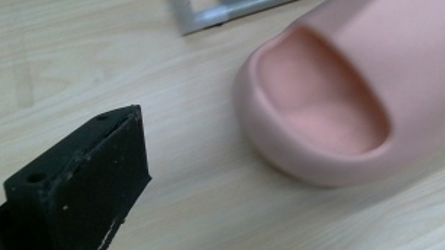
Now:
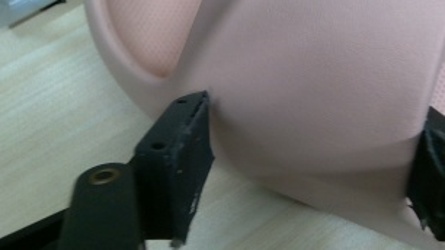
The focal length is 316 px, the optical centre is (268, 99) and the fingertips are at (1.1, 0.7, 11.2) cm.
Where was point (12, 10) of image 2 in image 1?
[193, 24]
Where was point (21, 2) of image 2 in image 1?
[200, 20]
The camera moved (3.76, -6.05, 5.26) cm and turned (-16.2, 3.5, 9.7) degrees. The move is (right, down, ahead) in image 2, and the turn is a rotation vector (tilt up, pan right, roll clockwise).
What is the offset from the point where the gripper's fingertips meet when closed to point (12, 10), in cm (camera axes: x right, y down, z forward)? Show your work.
Same point in image 1: (193, 24)
Lens distortion: small
Corrected for the turn = (193, 24) rotated by (16.2, -3.5, -9.7) degrees = (141, -64)
Shift in x = 141 − 12 = 129 px
Pixels from centre = 141 − 268 = -127 px
Depth = (focal length × move right − pixels from centre × move ahead) / shift = (316 × 3.76 − (-127) × 5.26) / 129 = (1188.16 − (-668.02)) / 129 = 1856.18 / 129 = 14.4 cm
Right of the camera = (x − centre x) × depth / focal length = (12 − 268) × 14.4 / 316 = -11.7 cm
Down from the camera = (y − centre y) × depth / focal length = (10 − 99) × 14.4 / 316 = -4.1 cm
From the fingertips = (right, down, depth) − fingertips = (-11.7, -4.1, 14.4) − (1.1, 0.7, 11.2) = (-12.8, -4.8, 3.2) cm
Would the fingertips close on that exact spot? no
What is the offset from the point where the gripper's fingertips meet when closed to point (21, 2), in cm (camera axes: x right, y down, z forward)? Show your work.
Same point in image 1: (200, 20)
Lens distortion: small
Corrected for the turn = (200, 20) rotated by (16.2, -3.5, -9.7) degrees = (148, -70)
Shift in x = 148 − 21 = 127 px
Pixels from centre = 148 − 268 = -120 px
Depth = (focal length × move right − pixels from centre × move ahead) / shift = (316 × 3.76 − (-120) × 5.26) / 127 = (1188.16 − (-631.2)) / 127 = 1819.36 / 127 = 14.3 cm
Right of the camera ≈ -11.4 cm
Down from the camera ≈ -4.5 cm
From the fingertips = (right, down, depth) − fingertips = (-11.4, -4.5, 14.3) − (1.1, 0.7, 11.2) = (-12.5, -5.2, 3.1) cm
Would the fingertips close on that exact spot? no
